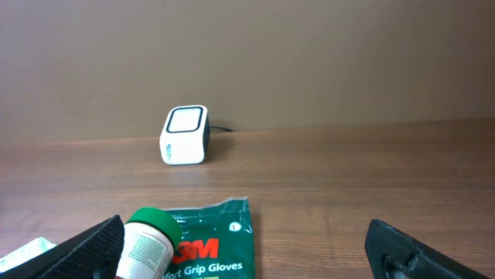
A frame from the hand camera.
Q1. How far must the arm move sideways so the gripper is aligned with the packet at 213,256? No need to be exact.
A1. 37 mm left, more or less.

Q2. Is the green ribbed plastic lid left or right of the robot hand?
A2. Hmm, left.

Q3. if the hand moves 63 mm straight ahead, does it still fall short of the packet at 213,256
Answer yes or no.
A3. yes

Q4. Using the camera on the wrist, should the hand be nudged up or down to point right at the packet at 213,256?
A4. In the picture, down.

